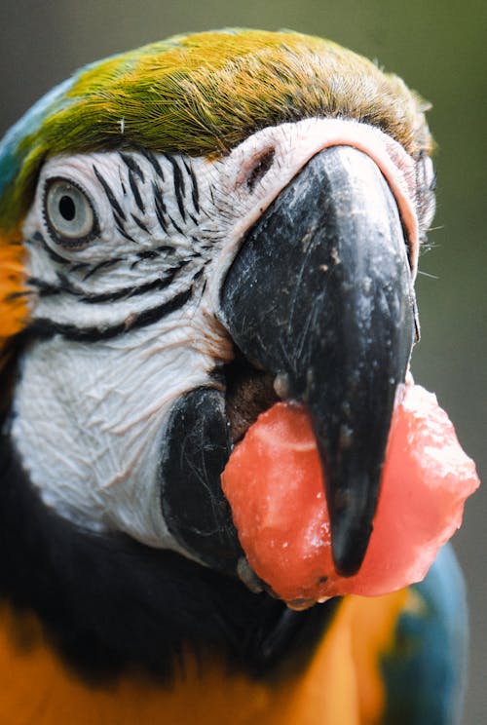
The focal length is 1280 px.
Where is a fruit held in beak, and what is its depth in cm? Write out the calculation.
Location: (302, 512)
Edges: (234, 521), (477, 478)
Size in pixels = √((477 − 234)² + (521 − 478)²) = 247 px
True size ≈ 3.8 cm
Depth = focal length × true size ÷ size in pixels = 1280 × 3.8 ÷ 247 = 19.7 cm
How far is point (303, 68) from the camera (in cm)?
21.2
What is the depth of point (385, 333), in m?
0.19
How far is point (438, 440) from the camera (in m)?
0.20
